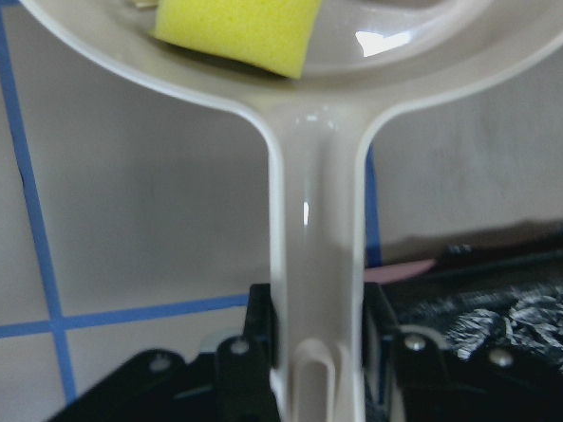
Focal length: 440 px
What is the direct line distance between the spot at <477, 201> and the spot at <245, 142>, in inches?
7.0 inches
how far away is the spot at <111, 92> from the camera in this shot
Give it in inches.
12.4 inches
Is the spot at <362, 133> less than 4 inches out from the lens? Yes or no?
no
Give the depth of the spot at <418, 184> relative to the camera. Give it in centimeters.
33.0 centimeters
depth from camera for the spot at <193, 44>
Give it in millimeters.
174 millimeters
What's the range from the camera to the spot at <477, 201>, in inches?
13.1 inches
